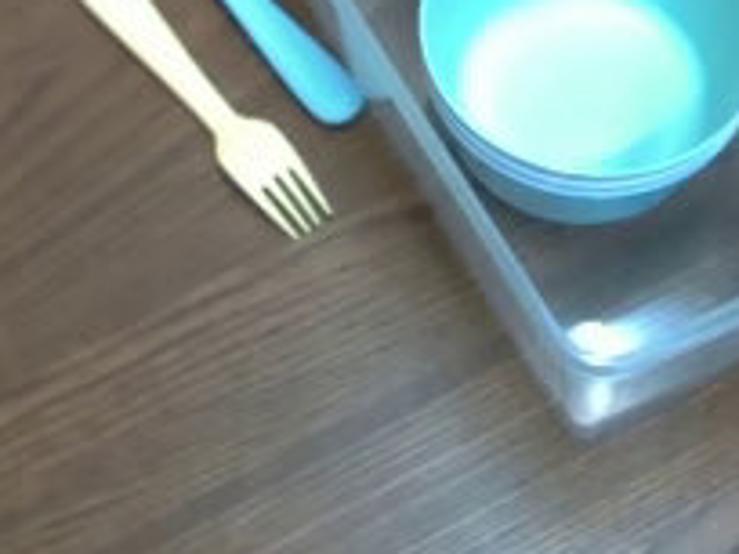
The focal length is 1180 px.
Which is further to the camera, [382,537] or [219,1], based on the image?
[219,1]

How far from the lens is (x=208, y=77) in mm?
490

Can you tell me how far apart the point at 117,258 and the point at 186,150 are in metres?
0.05

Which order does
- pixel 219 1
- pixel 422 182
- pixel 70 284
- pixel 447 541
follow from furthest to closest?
pixel 219 1 > pixel 70 284 > pixel 422 182 > pixel 447 541

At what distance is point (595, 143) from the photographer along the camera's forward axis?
43.8 cm

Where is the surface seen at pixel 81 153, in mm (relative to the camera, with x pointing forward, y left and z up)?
(481, 112, 48)

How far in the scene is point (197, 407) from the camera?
431 millimetres

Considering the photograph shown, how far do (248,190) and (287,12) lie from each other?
8.8 cm

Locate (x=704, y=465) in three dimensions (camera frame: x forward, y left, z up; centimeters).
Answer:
(40.1, -11.8, -6.6)

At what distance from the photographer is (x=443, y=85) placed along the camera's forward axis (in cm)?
41.5

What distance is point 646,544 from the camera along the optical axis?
1.286ft

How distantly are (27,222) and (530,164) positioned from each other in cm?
20.3

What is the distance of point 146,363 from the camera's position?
441 mm

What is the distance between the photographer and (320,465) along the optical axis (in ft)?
1.37

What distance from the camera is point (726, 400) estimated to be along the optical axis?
40.9 centimetres

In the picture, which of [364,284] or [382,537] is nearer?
[382,537]

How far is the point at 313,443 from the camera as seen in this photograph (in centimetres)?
42.1

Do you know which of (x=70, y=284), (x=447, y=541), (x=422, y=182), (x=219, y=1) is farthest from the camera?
(x=219, y=1)

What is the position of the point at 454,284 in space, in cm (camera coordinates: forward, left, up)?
(44.1, -3.3, -0.3)

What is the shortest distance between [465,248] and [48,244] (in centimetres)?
16.5

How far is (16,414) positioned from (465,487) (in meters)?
0.17

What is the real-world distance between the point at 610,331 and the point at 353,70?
14.0cm
